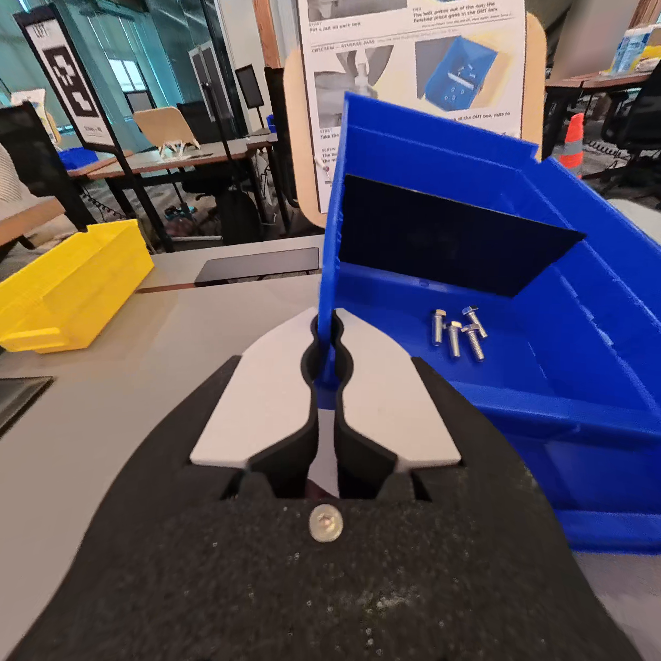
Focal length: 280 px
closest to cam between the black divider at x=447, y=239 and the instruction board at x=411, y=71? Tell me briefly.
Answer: the black divider
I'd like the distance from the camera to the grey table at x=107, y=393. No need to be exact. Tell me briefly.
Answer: Roughly 14 in from the viewpoint.
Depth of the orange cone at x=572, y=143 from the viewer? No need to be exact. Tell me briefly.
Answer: It's about 56 in away.
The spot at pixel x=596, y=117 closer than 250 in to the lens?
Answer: yes
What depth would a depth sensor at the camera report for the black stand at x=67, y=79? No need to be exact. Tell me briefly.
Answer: I'd estimate 31 in.
